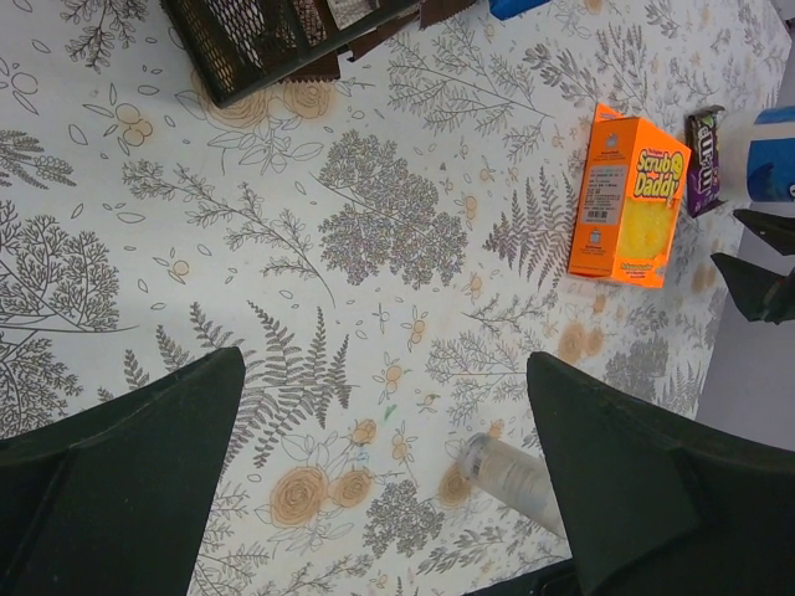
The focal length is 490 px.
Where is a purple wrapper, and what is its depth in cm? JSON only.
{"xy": [702, 123], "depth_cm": 52.1}
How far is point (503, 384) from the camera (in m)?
0.409
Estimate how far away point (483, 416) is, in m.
0.401
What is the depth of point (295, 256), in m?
0.274
